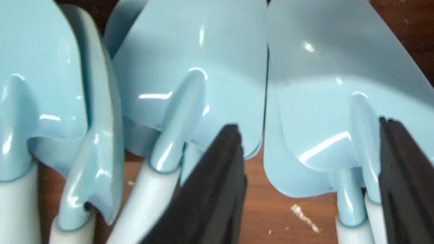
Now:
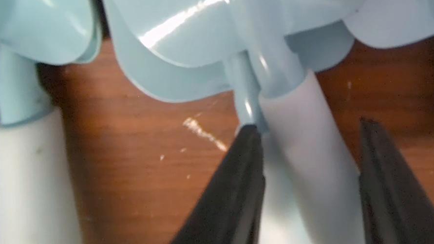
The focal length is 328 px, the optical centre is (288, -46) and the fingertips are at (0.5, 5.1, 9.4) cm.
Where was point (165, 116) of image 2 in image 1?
[278, 201]
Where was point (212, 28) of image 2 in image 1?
[339, 152]
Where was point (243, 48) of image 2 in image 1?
[356, 165]
